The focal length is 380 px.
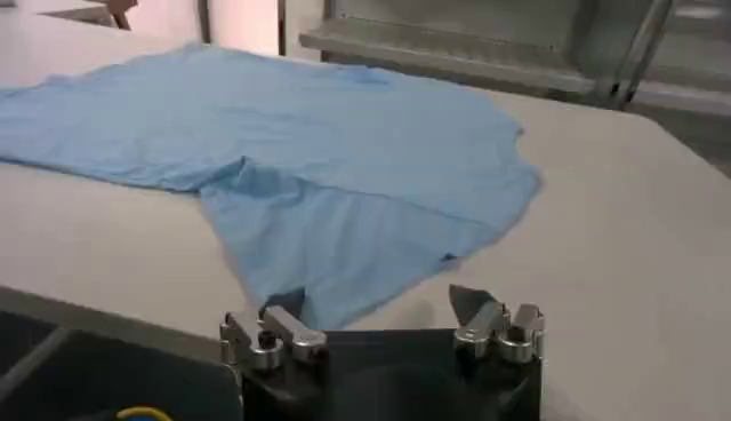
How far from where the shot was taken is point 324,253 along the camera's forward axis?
0.26 metres

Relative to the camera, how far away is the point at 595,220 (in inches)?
13.58

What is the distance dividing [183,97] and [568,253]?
47.1 centimetres

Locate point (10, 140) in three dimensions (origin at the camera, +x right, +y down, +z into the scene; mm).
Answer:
(-330, -71, 345)

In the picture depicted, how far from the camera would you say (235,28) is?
1.83m

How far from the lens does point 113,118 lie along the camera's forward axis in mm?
409

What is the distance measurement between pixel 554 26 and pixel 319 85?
3.905 feet

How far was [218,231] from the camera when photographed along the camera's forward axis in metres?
0.27

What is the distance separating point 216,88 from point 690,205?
23.12 inches

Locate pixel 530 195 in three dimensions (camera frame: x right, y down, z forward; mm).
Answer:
(156, -22, 367)

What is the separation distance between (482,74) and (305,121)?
2.867ft

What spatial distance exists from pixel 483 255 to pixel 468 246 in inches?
0.51

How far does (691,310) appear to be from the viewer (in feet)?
0.85

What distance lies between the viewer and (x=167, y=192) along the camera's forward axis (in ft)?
1.00

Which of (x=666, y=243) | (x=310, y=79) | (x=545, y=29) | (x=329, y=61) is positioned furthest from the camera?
(x=329, y=61)

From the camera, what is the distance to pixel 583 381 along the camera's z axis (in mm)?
204

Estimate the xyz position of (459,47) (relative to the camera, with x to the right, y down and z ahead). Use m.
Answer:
(0.302, -0.570, 1.266)

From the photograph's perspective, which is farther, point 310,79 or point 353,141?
point 310,79

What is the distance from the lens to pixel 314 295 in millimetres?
229

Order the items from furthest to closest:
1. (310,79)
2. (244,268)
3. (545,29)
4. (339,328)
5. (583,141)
(545,29) → (310,79) → (583,141) → (244,268) → (339,328)

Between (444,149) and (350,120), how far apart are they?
4.94 inches

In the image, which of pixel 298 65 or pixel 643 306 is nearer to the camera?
pixel 643 306
